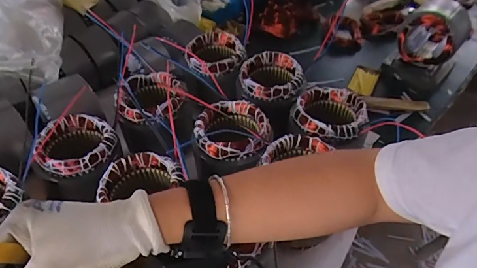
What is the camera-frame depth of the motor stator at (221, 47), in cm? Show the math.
Opposite edges: (184, 53), (246, 53)
Physical size across the line of sight: about 14.8 cm
Apparent size = 246 - 184 = 62 px
Focal length: about 370 px
Depth = focal length * physical size / apparent size = 370 * 14.8 / 62 = 88.3 cm
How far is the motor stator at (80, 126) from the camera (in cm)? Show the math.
Opposite edges: (104, 119), (48, 177)
Physical size across the line of sight: about 14.9 cm
Apparent size = sqrt((104 - 48)^2 + (177 - 119)^2) = 81 px
Depth = focal length * physical size / apparent size = 370 * 14.9 / 81 = 68.1 cm
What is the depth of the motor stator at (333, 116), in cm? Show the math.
Opposite edges: (290, 111), (368, 118)
Physical size across the line of sight: about 15.7 cm
Apparent size = sqrt((368 - 290)^2 + (118 - 111)^2) = 78 px
Depth = focal length * physical size / apparent size = 370 * 15.7 / 78 = 74.5 cm
